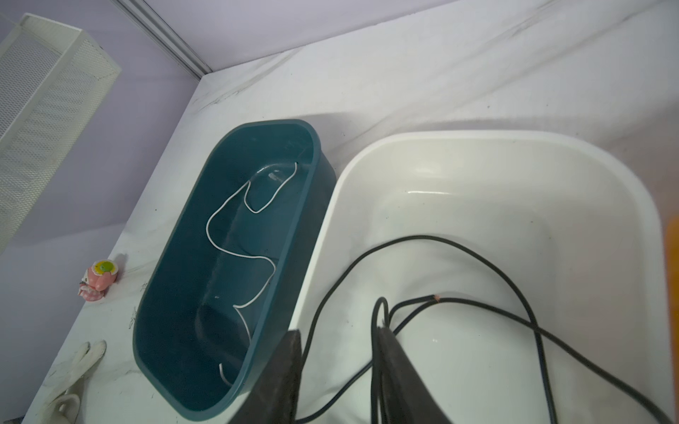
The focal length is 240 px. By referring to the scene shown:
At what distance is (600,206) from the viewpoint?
12.4 centimetres

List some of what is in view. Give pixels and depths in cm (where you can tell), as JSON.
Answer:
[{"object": "white glove", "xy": [73, 375], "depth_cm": 33.3}, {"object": "black cable", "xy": [477, 300]}]

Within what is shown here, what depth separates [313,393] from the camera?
17.6 cm

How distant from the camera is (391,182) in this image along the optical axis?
208 mm

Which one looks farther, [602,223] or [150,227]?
[150,227]

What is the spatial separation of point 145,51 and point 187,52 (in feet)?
0.265

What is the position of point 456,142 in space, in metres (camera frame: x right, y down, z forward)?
(0.081, -0.039, 0.159)

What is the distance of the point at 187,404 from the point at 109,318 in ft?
1.054

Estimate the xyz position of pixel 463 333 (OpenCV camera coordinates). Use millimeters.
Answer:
(89, 84, 166)

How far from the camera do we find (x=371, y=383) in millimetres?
178

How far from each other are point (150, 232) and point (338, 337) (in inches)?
15.54

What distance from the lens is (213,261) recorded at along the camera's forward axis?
0.294 m

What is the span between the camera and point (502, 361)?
152 mm

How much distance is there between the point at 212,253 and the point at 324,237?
0.192 meters

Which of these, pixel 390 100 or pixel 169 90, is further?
pixel 169 90

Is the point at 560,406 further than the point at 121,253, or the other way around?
the point at 121,253

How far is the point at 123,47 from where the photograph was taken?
1.556ft

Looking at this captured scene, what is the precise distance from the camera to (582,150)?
0.122 m
